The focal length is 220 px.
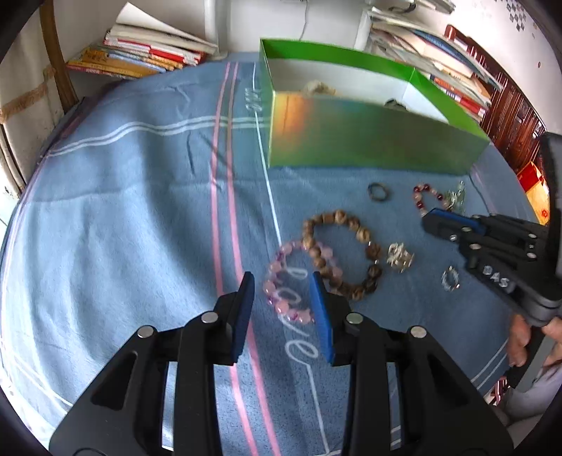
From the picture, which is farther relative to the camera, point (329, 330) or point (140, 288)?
point (140, 288)

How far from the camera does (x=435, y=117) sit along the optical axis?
0.808 ft

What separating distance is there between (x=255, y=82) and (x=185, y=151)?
175 mm

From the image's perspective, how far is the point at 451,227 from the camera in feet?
0.435

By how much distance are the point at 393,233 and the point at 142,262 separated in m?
0.197

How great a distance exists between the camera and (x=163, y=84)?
26.9 cm

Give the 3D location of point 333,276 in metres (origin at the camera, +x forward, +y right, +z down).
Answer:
(0.138, 0.035, 0.036)

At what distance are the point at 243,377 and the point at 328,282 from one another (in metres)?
0.082

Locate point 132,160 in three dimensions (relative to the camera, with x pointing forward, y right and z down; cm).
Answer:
(17.4, -14.9, -6.3)

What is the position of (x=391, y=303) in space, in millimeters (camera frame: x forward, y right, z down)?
(132, 78, 58)

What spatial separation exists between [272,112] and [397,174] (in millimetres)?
144

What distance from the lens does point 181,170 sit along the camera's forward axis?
0.176 m

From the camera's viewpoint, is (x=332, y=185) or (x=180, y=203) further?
(x=332, y=185)

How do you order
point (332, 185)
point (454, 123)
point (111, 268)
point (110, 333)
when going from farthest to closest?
point (454, 123) → point (332, 185) → point (111, 268) → point (110, 333)

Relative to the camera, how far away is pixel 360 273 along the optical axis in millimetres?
143

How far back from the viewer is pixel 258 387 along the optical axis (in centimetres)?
9.8

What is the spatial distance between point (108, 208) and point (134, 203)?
32 millimetres

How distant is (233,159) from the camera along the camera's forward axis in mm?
187

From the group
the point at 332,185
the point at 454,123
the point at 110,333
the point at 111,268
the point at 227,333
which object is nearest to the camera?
the point at 227,333

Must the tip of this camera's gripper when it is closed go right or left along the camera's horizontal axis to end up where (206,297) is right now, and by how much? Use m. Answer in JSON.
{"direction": "left", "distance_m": 0.046}

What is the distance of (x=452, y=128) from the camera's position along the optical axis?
0.473ft

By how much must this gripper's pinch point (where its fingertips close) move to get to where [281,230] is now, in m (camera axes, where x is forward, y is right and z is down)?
(0.024, 0.001, -0.029)

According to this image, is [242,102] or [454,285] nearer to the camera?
[454,285]

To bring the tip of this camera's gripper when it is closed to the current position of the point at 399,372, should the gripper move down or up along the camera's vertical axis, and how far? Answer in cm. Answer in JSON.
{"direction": "down", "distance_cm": 1.8}

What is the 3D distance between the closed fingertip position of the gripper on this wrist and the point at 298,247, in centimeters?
2.8

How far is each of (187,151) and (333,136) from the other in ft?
0.446

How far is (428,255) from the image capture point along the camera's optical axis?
153 millimetres
